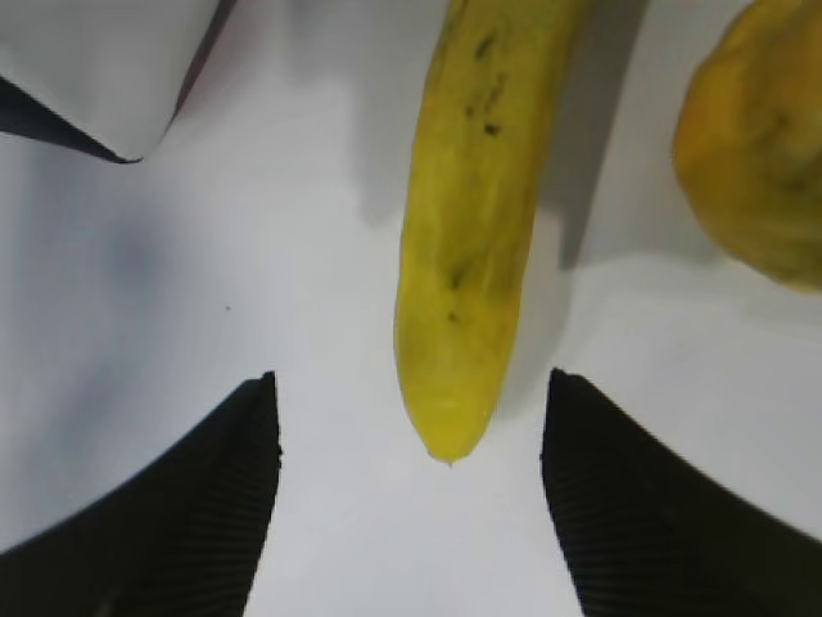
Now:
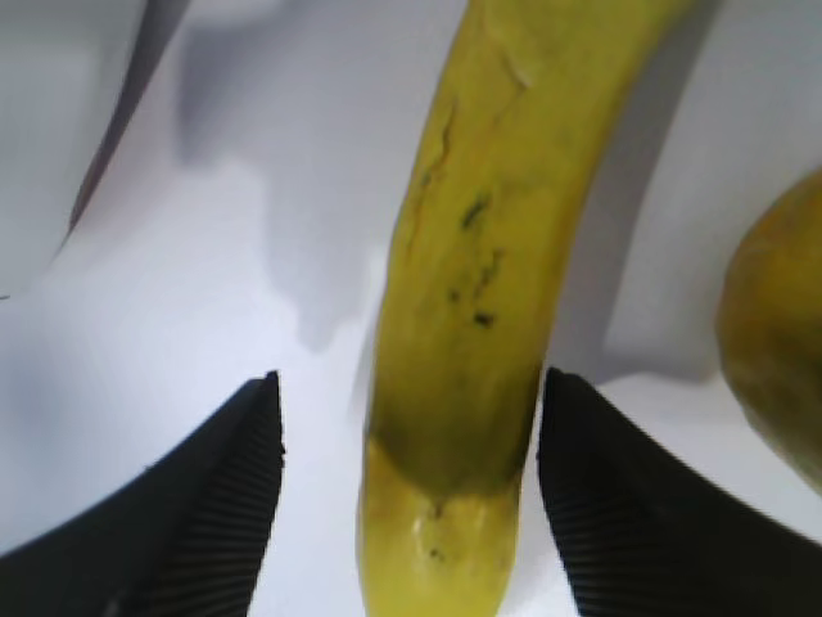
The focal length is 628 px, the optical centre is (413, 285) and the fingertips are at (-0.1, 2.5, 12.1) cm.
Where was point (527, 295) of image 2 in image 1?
[525, 110]
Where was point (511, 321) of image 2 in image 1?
[512, 131]
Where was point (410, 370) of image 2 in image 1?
[437, 172]
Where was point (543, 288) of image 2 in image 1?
[538, 108]
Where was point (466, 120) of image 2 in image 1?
out of view
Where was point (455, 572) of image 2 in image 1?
[468, 333]
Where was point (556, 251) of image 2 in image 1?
[548, 79]
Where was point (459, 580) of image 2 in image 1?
[471, 340]
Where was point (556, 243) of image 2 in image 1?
[548, 73]
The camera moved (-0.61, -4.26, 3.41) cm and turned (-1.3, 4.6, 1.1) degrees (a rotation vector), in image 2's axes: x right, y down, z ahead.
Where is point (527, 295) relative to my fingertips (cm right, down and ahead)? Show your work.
In image 1: (525, 110)
Lens distortion: small
Corrected for the turn = (525, 110) rotated by (1.3, -4.6, -1.1) degrees = (471, 95)
Disparity in y = 95 - 295 = -200 px
Pixels from centre = 95 - 285 = -190 px
Depth = (focal length * move down - pixels from centre * move ahead) / disparity = (628 * (-4.26) - (-190) * 3.41) / (-200) = (-2675.28 - (-647.9)) / (-200) = -2027.38 / (-200) = 10.1 cm
Right of the camera = (x - centre x) * depth / focal length = (527 - 413) * 10.1 / 628 = 1.8 cm
Down from the camera = (y - centre y) * depth / focal length = (295 - 285) * 10.1 / 628 = 0.2 cm
From the fingertips = (right, down, depth) - fingertips = (1.8, 0.2, 10.1) - (-0.1, 2.5, 12.1) = (1.9, -2.3, -2.0) cm
Would the fingertips close on that exact spot? no
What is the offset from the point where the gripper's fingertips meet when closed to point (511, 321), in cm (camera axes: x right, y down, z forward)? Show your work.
In image 1: (512, 131)
Lens distortion: small
Corrected for the turn = (512, 131) rotated by (1.3, -4.6, -1.1) degrees = (458, 116)
Disparity in y = 116 - 321 = -205 px
Pixels from centre = 116 - 285 = -169 px
Depth = (focal length * move down - pixels from centre * move ahead) / disparity = (628 * (-4.26) - (-169) * 3.41) / (-205) = (-2675.28 - (-576.29)) / (-205) = -2098.99 / (-205) = 10.2 cm
Right of the camera = (x - centre x) * depth / focal length = (511 - 413) * 10.2 / 628 = 1.6 cm
Down from the camera = (y - centre y) * depth / focal length = (321 - 285) * 10.2 / 628 = 0.6 cm
From the fingertips = (right, down, depth) - fingertips = (1.6, 0.6, 10.2) - (-0.1, 2.5, 12.1) = (1.7, -1.9, -1.9) cm
Would the fingertips close on that exact spot? no
